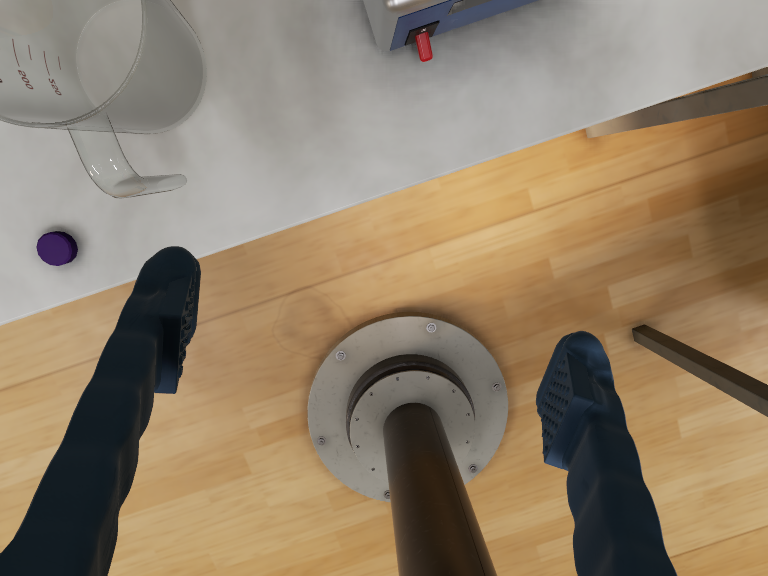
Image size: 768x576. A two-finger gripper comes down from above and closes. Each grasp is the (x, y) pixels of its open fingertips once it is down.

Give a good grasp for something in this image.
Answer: [[50, 218], [71, 276]]

